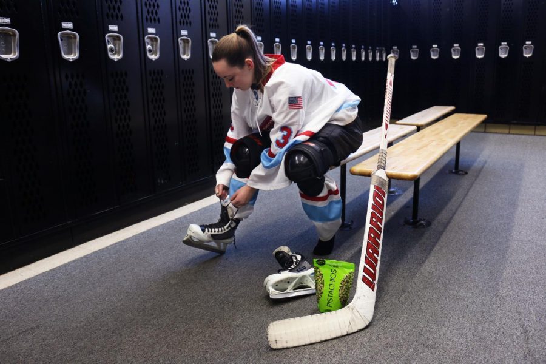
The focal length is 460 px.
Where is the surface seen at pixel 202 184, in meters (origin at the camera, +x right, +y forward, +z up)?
(-0.52, 3.34, -0.02)

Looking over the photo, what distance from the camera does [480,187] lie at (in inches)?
135

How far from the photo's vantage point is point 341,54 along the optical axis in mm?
5148

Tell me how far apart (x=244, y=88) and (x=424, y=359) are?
1216mm

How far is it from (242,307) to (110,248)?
100 centimetres

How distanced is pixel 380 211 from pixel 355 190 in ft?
5.62

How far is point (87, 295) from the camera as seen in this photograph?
190cm

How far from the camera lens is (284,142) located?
183 cm

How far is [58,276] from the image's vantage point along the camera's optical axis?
2.08 meters

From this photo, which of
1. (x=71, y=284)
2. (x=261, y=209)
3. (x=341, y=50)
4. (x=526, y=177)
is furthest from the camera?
(x=341, y=50)

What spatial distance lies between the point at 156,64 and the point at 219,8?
30.4 inches

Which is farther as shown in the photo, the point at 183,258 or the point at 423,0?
the point at 423,0

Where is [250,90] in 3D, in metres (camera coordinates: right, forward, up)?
(-0.10, 1.97, 0.40)

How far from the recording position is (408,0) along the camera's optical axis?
620 cm

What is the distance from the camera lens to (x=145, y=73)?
278 centimetres

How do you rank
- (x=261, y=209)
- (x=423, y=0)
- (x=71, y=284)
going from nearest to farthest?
(x=71, y=284) < (x=261, y=209) < (x=423, y=0)

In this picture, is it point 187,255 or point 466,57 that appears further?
point 466,57

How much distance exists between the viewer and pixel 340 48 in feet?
16.7

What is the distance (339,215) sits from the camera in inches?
81.7

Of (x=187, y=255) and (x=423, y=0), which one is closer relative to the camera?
(x=187, y=255)

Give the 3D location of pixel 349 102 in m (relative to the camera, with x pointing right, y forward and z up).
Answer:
(0.34, 2.04, 0.35)

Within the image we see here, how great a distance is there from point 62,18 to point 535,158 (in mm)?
4165

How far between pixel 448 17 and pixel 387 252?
4.72 m
